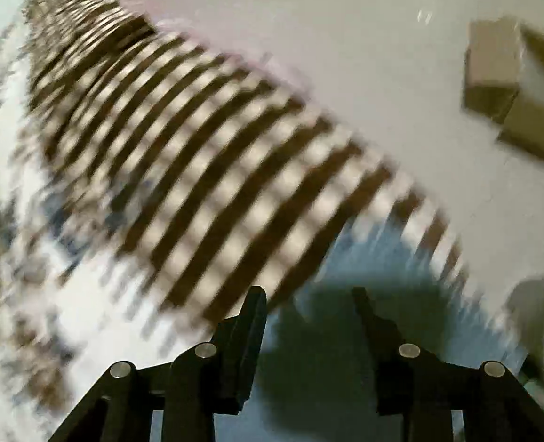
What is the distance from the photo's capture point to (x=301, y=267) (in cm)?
25.2

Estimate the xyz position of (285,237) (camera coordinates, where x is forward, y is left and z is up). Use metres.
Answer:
(0.257, -0.012, -0.014)

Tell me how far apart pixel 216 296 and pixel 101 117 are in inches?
10.16

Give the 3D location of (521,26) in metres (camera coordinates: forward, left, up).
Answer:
(0.279, -0.420, 0.354)

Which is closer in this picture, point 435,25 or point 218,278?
point 218,278

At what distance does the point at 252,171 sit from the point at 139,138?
138 millimetres

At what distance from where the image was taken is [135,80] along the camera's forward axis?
0.307 m

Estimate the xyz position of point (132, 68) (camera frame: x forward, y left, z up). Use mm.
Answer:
(313, 190, 196)

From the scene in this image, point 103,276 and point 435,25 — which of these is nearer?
point 103,276

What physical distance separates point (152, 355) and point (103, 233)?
0.139 m

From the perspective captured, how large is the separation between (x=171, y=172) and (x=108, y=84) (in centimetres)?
17.5

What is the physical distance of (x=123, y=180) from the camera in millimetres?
287

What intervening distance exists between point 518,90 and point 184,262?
1.665ft

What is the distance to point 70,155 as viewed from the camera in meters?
0.301

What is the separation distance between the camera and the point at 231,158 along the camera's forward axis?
0.274 m

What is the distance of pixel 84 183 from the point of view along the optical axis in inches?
11.86

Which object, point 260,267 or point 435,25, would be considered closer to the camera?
point 260,267

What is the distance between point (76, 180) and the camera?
0.302 m

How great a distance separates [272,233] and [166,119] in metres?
0.171

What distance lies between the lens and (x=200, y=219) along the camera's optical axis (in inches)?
10.36

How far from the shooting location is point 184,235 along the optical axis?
0.263 metres
